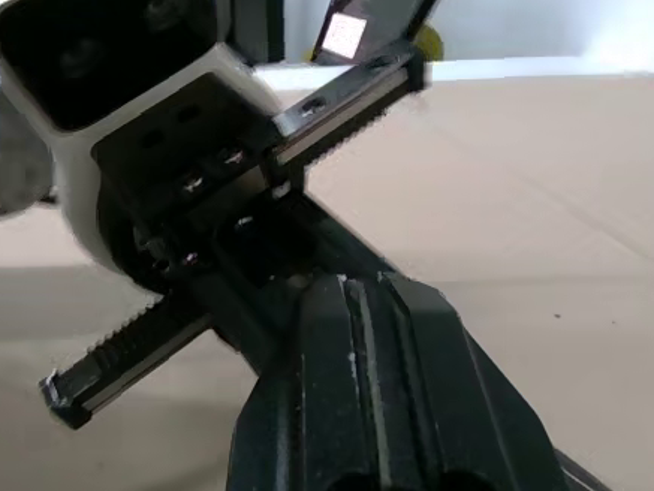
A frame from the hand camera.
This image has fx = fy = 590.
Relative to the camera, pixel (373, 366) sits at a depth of 68 mm.
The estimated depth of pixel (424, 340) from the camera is 71 mm.
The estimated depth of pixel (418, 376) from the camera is 67 mm.
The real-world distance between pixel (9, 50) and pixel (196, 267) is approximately 56 mm.
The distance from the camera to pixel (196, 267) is 128 mm.
